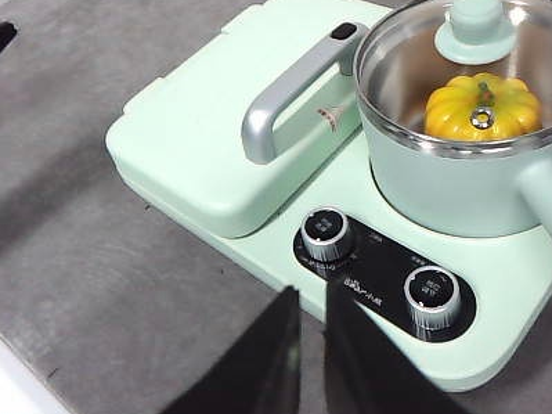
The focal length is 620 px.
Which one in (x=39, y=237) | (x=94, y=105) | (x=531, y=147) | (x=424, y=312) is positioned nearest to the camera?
(x=531, y=147)

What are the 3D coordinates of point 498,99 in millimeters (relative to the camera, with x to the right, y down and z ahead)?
(150, -73, 410)

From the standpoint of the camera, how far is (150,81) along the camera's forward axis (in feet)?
2.262

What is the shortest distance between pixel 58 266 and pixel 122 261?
5.9 centimetres

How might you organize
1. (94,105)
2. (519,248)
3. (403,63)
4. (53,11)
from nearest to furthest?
(519,248), (403,63), (94,105), (53,11)

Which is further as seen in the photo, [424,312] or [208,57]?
[208,57]

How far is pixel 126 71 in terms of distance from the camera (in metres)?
0.711

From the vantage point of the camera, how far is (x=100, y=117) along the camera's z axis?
670 millimetres

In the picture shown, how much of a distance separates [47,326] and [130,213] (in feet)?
0.377

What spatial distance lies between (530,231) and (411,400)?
0.353 meters

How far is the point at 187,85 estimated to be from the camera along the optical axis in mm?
525

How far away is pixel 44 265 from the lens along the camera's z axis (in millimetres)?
559

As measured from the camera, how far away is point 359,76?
40.4cm

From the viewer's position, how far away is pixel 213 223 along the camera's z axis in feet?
1.472

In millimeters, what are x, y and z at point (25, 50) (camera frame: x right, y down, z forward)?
(-312, -196, 787)

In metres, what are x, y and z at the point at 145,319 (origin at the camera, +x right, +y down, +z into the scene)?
(-0.100, 0.086, 0.501)

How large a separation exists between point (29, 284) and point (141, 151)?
162 mm

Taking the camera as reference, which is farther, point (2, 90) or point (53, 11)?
point (53, 11)

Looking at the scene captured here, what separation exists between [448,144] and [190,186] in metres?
0.193

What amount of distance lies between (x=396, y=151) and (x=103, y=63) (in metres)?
0.464

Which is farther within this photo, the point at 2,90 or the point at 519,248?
the point at 2,90

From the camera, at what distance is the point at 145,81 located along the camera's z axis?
2.268 ft

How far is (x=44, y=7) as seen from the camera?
2.768 feet
